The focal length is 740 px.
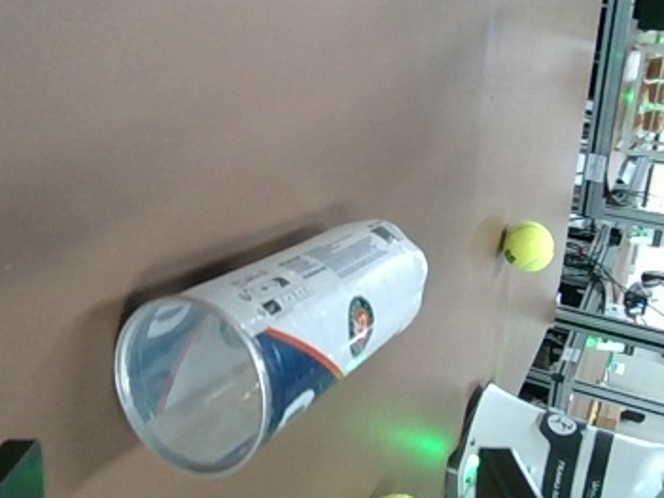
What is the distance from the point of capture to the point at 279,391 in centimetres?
30.1

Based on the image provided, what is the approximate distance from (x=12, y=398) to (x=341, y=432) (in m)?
0.354

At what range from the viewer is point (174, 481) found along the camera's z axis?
37.6cm

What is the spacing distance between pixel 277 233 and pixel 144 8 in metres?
0.169

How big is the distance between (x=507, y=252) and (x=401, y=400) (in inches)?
14.12

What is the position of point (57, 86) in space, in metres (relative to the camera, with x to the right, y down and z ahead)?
(-0.096, -0.057, 0.250)

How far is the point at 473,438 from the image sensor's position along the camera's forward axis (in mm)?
1008

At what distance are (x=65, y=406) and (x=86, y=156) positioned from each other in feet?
0.328

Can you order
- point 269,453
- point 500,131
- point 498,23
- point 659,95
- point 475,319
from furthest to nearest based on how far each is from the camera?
point 659,95 → point 475,319 → point 500,131 → point 498,23 → point 269,453

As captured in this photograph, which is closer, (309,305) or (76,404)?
(76,404)

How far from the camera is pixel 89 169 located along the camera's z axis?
0.897ft

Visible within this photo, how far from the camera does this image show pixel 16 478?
138 millimetres

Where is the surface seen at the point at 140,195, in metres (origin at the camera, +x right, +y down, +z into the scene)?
(-0.080, -0.022, 0.304)

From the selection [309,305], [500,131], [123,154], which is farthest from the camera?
[500,131]

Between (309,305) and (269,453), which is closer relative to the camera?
(309,305)

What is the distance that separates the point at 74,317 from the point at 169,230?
6.2cm

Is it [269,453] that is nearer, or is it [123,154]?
[123,154]

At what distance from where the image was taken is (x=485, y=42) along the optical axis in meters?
0.729

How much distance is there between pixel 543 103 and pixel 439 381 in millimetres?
465

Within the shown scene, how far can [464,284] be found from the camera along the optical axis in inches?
33.63

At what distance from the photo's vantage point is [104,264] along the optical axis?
0.294 meters

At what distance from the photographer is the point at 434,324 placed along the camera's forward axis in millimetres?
767

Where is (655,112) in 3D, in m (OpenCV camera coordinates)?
(0.990, -0.419, 2.253)
